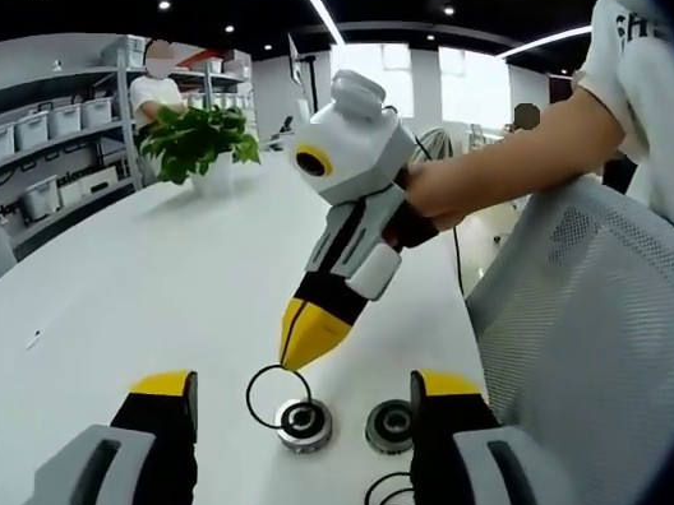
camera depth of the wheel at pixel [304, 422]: 16.0 cm
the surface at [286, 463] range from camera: 14.6 cm
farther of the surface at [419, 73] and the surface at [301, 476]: The surface at [419, 73]
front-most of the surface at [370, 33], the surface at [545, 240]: The surface at [545, 240]
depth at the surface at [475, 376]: 20.5 cm
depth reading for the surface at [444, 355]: 23.2 cm
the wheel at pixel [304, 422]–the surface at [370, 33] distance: 597.4 cm
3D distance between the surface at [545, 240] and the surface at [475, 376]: 15.1 cm
